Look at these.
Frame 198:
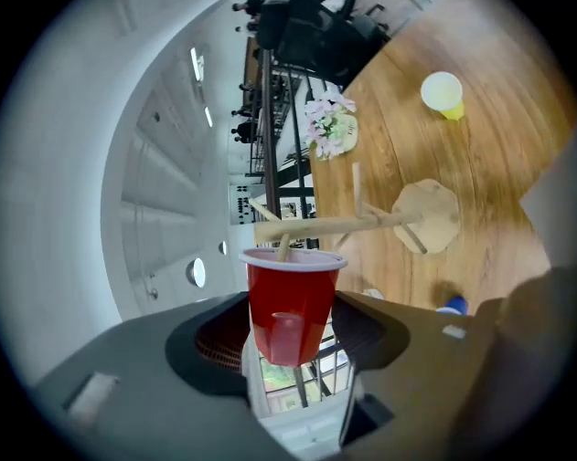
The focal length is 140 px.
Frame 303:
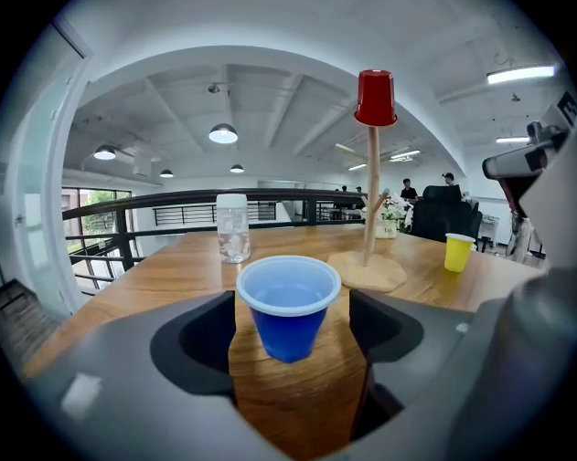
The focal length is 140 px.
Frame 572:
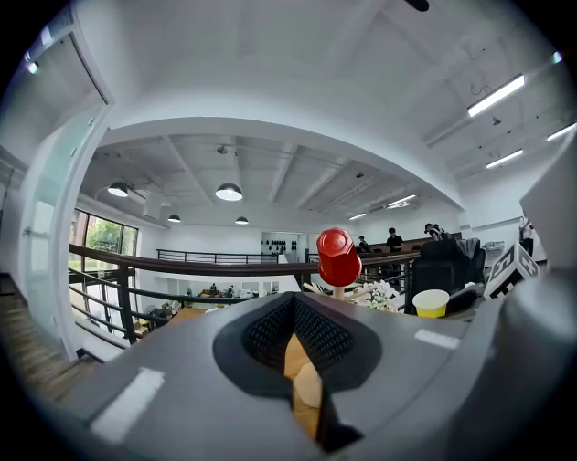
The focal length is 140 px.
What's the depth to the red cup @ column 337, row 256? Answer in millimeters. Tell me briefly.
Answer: Roughly 161 millimeters from the viewpoint.
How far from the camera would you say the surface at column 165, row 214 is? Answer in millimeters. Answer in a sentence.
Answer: I'd say 5181 millimeters.
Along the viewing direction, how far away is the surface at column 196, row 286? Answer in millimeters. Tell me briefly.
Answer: Approximately 6084 millimeters.
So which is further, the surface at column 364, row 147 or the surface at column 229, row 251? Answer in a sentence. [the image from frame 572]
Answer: The surface at column 229, row 251 is farther.
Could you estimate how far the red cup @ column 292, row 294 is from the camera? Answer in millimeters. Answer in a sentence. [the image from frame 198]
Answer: It's about 75 millimeters away.
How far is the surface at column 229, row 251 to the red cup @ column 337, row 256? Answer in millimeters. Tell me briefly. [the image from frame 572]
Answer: About 6602 millimeters.
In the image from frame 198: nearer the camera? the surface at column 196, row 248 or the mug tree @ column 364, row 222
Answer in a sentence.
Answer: The mug tree @ column 364, row 222 is closer to the camera.
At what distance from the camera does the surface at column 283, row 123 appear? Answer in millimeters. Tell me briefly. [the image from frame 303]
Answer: 3883 millimeters, roughly.
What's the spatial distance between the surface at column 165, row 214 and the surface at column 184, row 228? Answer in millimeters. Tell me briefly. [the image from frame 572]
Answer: Approximately 1208 millimeters.
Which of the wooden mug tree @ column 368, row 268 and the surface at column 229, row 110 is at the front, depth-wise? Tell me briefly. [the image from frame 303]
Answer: The wooden mug tree @ column 368, row 268, it seems.
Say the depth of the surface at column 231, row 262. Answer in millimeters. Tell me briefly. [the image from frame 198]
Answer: Close to 6103 millimeters.
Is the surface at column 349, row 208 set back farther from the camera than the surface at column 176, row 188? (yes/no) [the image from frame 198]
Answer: No
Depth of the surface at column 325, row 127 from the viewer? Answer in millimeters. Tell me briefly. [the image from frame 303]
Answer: Estimated at 3616 millimeters.
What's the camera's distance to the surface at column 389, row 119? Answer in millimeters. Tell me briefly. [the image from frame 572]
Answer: Depth: 1635 millimeters.
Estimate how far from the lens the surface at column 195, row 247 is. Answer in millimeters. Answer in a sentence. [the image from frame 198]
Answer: The camera is 4947 millimeters from the surface at column 195, row 247.
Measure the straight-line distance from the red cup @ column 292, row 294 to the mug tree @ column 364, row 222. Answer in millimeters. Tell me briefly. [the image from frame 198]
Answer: Around 129 millimeters, point to point.
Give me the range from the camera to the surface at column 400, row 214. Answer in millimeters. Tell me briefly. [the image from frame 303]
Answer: Roughly 416 millimeters.
